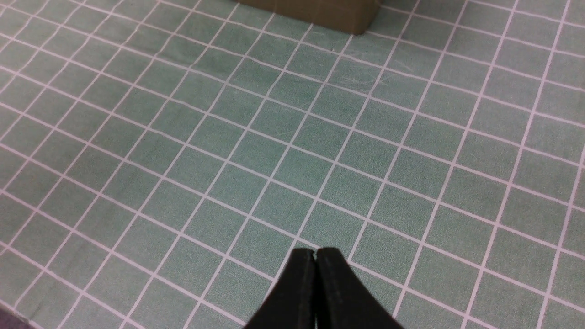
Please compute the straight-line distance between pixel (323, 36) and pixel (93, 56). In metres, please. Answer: 0.264
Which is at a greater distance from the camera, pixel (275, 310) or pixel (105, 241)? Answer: pixel (105, 241)
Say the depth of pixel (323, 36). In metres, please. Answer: 0.450
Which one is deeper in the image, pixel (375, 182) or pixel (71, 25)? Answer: pixel (71, 25)
